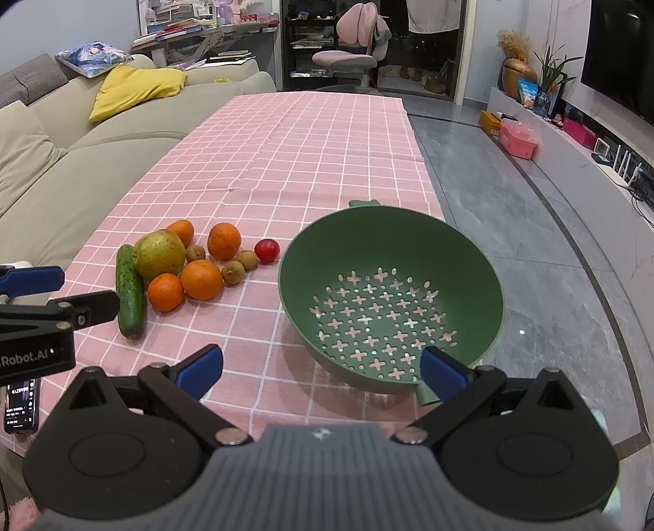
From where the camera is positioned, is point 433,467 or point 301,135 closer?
point 433,467

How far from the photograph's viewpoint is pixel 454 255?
287mm

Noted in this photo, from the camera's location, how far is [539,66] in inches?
57.52

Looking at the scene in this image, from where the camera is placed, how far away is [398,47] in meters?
2.799

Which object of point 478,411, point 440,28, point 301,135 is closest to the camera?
point 478,411

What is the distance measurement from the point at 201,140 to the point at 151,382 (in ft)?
2.403

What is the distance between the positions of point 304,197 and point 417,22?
3.312 metres

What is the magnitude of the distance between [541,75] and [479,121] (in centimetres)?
70.1

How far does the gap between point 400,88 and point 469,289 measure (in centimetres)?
320.1

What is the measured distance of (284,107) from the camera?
818 mm

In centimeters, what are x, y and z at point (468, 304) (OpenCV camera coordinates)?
(13.6, 2.8, 26.5)

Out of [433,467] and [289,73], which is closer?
[433,467]

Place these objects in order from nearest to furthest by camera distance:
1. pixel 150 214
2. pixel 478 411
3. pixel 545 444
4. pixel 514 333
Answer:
pixel 545 444
pixel 478 411
pixel 150 214
pixel 514 333

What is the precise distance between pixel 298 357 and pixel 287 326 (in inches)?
1.50

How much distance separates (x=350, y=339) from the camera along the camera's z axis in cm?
28.3

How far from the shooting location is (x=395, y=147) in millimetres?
611

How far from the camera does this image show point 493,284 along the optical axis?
237 millimetres

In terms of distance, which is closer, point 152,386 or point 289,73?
point 152,386

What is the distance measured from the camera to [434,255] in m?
0.306

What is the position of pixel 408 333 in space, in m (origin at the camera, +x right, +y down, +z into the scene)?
(0.081, 0.056, 0.282)

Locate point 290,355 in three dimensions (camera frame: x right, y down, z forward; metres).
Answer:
(-0.032, 0.078, 0.285)

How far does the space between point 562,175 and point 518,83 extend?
92.7cm

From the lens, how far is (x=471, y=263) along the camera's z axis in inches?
10.61
